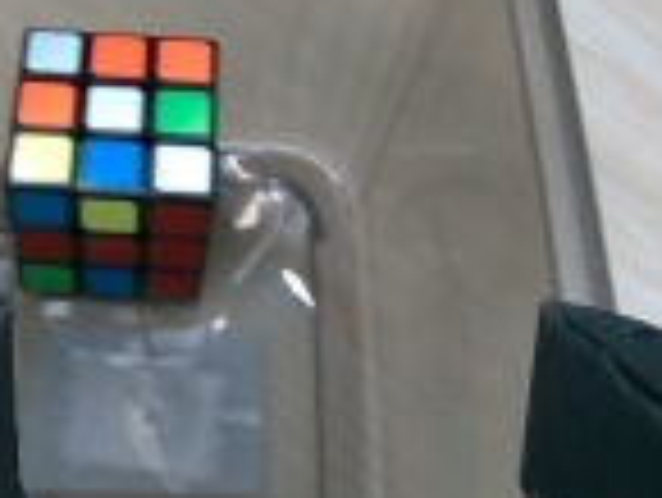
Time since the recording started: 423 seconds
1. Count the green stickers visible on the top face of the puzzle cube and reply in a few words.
One green sticker
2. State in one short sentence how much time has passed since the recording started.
423 seconds have passed since the recording started.
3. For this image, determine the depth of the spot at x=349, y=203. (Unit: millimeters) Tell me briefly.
I'd estimate 335 mm.
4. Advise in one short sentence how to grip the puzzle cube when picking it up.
Grip it evenly on two opposite sides so its layers don't twist.
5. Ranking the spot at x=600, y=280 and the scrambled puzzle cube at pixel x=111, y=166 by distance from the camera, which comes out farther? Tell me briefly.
The scrambled puzzle cube at pixel x=111, y=166 is further away.
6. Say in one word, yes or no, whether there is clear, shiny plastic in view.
Yes
